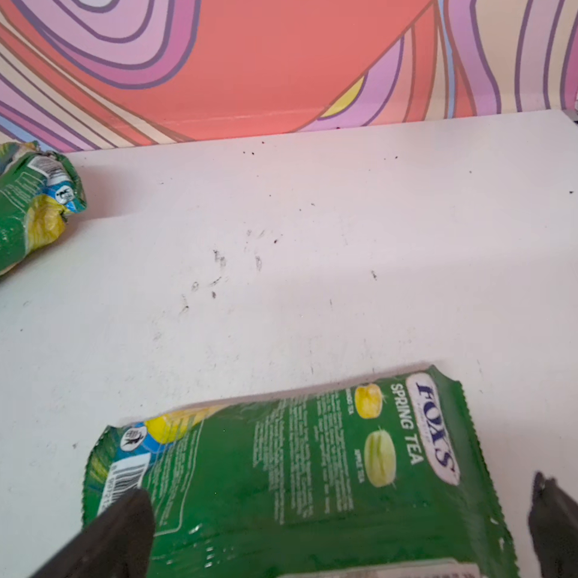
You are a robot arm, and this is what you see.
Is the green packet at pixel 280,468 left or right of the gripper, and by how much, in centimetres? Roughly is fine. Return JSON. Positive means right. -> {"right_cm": -2}
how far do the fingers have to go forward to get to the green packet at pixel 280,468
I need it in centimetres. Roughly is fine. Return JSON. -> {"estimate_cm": 4}
